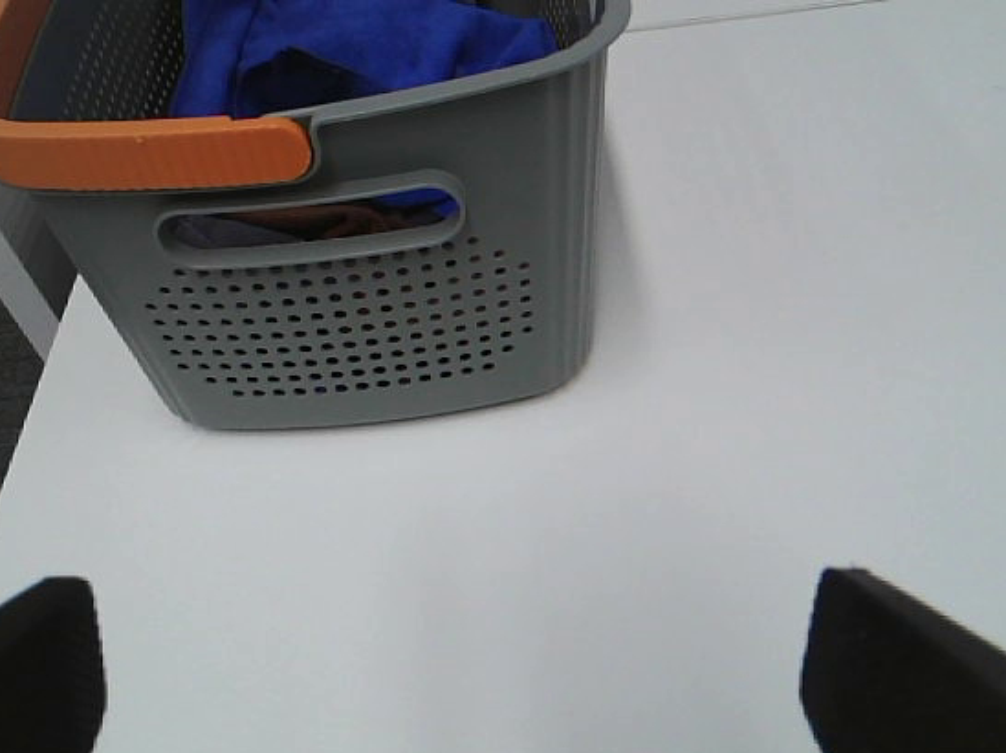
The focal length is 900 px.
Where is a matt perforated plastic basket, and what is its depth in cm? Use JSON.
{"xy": [459, 312], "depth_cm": 40.4}
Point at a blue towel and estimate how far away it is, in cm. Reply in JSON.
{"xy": [262, 55], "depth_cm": 45.6}
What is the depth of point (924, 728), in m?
0.096
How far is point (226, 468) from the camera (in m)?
0.459
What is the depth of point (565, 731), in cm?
35.6
